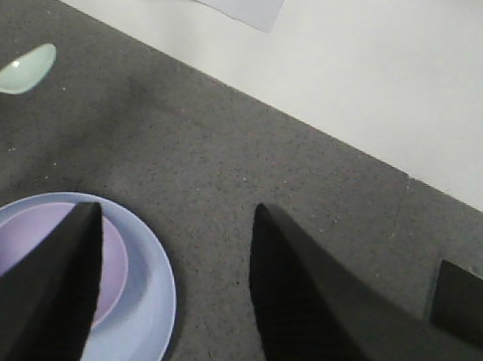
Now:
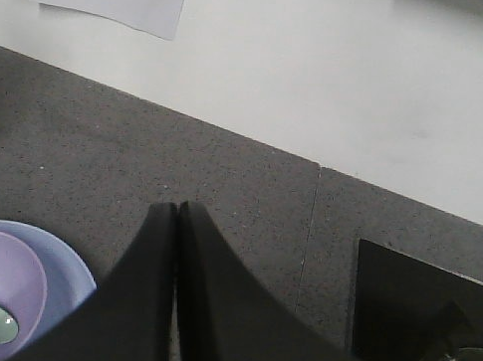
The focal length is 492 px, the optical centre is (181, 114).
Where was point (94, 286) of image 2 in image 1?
[169, 269]
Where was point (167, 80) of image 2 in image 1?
[257, 70]
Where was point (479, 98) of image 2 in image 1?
out of view
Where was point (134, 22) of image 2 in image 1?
[231, 10]
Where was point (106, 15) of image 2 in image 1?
[203, 0]
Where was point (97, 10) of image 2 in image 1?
out of view
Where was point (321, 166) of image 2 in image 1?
[409, 177]
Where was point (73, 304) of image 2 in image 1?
[149, 284]
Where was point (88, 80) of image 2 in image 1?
[177, 61]
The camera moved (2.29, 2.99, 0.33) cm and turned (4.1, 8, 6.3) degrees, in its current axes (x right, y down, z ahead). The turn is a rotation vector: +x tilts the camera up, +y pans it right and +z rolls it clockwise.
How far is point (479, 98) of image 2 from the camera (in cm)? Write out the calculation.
In image 1: out of view, so can't triangulate
Depth by eye ≈ 55.0 cm
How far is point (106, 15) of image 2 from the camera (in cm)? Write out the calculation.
In image 1: (203, 0)
Lens distortion: small
Without the rotation = (203, 0) rotated by (-4.1, -8, -6.3) degrees = (124, 38)
Parallax in y = 38 − 15 = 23 px
Pixels from centre = 38 − 114 = -76 px
Depth = (focal length × move down − pixels from centre × move ahead) ÷ parallax = (492 × 2.99 − (-76) × 0.33) ÷ 23 = (1471.08 − (-25.08)) ÷ 23 = 1496.16 ÷ 23 = 65.1 cm
